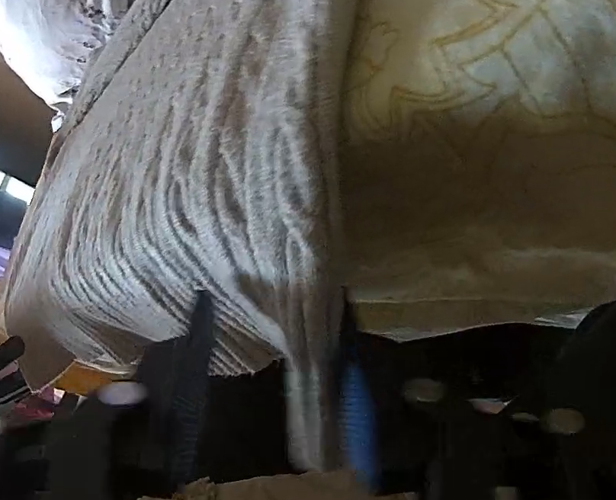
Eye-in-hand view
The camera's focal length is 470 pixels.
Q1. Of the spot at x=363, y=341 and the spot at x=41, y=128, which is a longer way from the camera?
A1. the spot at x=41, y=128

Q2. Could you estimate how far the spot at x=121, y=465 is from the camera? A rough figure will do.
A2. 7 centimetres

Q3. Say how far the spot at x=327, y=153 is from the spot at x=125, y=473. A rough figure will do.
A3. 7 centimetres

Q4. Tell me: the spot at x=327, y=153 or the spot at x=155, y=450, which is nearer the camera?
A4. the spot at x=155, y=450

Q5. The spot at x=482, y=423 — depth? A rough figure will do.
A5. 7 centimetres

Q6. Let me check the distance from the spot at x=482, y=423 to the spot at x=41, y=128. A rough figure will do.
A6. 121 centimetres

